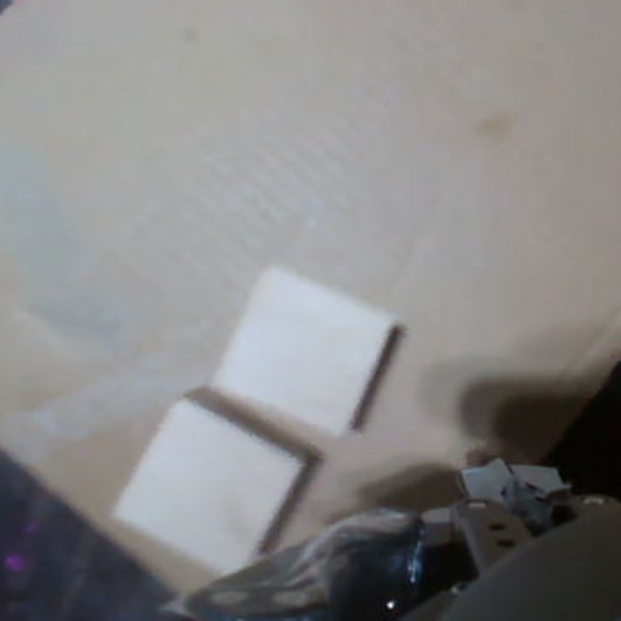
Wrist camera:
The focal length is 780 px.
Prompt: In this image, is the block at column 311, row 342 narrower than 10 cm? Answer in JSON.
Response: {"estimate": true}

